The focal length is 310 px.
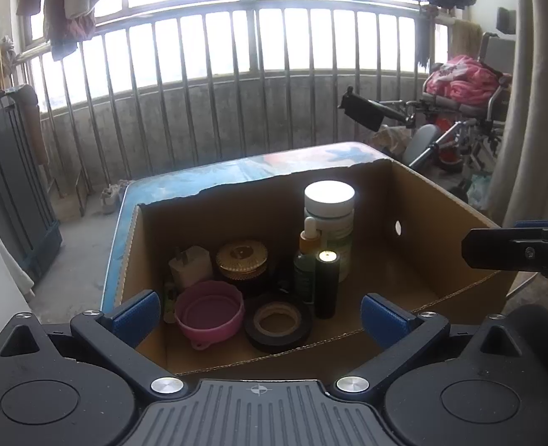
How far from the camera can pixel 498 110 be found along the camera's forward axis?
1.04 metres

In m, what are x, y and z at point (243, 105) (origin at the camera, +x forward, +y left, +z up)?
(1.859, 0.188, 0.727)

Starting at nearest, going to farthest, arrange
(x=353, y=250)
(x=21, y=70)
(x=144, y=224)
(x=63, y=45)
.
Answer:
1. (x=144, y=224)
2. (x=353, y=250)
3. (x=63, y=45)
4. (x=21, y=70)

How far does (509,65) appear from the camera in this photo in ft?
3.81

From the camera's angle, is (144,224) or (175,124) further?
(175,124)

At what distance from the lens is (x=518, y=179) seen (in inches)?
36.48

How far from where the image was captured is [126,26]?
1349 millimetres

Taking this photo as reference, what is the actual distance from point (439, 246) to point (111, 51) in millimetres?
1910

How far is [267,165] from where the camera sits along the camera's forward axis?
707 mm

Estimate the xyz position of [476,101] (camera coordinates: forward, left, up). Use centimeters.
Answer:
(106.9, -86.9, 51.1)

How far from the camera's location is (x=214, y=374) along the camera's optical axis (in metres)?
0.14

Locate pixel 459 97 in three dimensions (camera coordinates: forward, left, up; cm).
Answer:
(112.9, -81.5, 54.4)

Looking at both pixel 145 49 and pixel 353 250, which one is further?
pixel 145 49

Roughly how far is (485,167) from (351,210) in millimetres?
1255

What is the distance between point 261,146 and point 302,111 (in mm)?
361

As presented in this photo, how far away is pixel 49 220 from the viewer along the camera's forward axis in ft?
3.64

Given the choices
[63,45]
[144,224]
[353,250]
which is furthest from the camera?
[63,45]

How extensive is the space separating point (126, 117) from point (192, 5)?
78.2cm

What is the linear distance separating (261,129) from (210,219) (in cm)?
174.7

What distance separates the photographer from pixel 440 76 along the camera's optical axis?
48.61 inches

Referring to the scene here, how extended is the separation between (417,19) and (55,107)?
7.723 ft

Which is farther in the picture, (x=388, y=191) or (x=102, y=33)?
(x=102, y=33)

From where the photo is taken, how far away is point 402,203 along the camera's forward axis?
0.34 m
